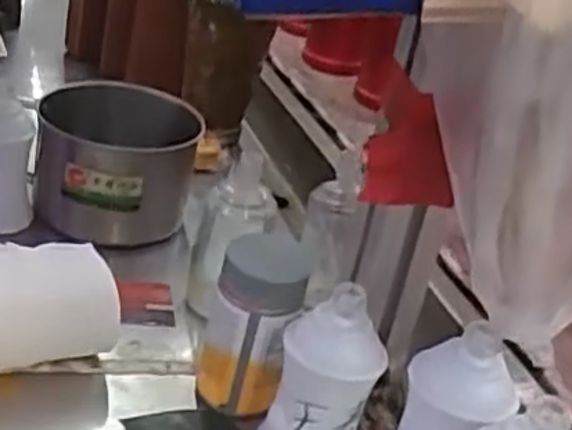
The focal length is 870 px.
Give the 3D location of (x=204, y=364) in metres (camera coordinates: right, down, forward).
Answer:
(-0.051, 0.092, 0.541)

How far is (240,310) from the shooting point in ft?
1.690

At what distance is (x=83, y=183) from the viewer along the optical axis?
666mm

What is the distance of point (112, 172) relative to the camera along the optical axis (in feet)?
2.156

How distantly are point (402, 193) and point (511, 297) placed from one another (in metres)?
0.135

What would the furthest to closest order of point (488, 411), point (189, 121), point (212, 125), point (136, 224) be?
point (212, 125) > point (189, 121) > point (136, 224) > point (488, 411)

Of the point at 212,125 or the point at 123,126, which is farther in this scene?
the point at 212,125

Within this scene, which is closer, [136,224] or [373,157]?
[373,157]

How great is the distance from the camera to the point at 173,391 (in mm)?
560

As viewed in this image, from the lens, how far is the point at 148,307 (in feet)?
2.092

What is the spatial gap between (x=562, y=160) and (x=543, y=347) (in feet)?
0.256

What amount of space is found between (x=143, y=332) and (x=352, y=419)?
17.4 cm

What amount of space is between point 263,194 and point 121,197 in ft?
0.394

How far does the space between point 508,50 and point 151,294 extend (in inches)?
13.43

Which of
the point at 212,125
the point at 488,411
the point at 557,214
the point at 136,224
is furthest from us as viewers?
the point at 212,125

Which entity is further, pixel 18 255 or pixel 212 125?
pixel 212 125

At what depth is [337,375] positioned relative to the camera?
1.566 feet

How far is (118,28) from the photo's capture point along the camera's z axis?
3.596ft

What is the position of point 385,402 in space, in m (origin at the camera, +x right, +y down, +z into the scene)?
(0.061, 0.121, 0.585)

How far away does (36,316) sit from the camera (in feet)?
1.871

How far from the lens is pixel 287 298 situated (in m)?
0.506

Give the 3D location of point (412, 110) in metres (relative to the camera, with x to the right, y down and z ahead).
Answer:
(0.067, -0.058, 0.508)

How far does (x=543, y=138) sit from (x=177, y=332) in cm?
31.3
